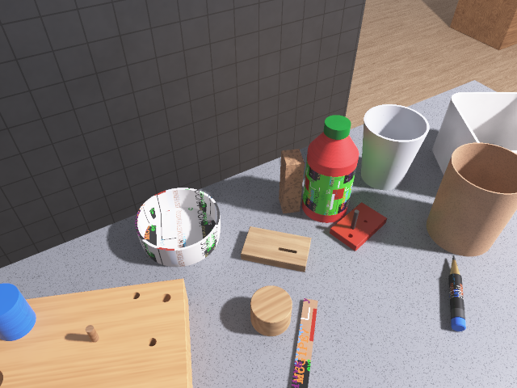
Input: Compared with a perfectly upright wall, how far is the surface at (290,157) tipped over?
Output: 90 deg
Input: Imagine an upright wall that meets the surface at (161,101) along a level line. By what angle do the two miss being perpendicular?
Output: 90 deg
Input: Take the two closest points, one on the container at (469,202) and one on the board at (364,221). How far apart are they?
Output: 52 mm
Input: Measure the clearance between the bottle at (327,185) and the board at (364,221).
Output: 5 mm
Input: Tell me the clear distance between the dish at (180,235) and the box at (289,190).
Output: 86 mm
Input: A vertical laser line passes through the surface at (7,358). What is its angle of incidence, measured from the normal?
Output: 0 deg
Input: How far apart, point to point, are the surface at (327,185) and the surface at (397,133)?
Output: 166 mm
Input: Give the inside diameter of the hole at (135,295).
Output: 8 mm
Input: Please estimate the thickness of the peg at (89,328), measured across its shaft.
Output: 7 mm
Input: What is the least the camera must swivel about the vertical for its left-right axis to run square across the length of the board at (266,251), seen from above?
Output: 76 deg
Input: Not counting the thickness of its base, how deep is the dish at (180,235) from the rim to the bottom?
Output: 32 mm
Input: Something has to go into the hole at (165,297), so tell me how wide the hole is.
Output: 10 mm
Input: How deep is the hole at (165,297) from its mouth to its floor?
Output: 9 mm
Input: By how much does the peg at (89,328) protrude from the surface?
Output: 20 mm
